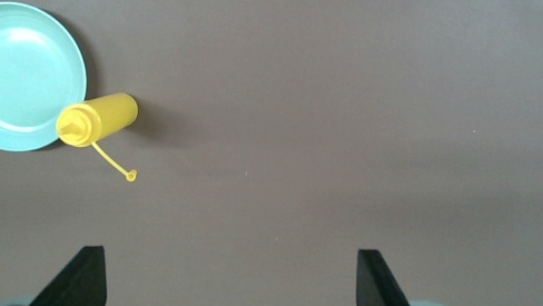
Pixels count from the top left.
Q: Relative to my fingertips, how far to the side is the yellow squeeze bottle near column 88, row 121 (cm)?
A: left: 16.8
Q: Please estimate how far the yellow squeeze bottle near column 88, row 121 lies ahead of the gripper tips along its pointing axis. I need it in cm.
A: 28.6
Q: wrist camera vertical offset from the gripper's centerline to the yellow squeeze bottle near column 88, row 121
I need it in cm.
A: up: 0.6
